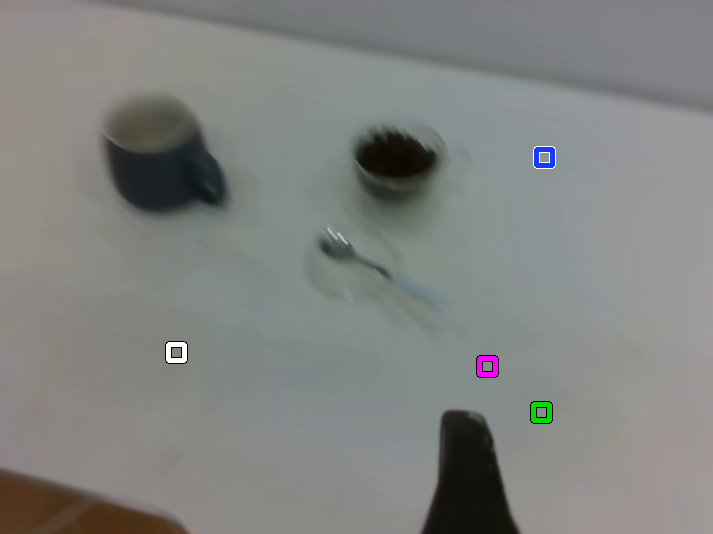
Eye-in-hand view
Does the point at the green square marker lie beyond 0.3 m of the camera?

yes

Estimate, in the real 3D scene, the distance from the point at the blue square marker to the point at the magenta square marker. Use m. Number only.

0.252

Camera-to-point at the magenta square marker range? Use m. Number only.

0.552

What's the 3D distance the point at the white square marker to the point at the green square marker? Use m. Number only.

0.293

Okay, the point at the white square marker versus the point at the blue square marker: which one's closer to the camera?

point at the white square marker

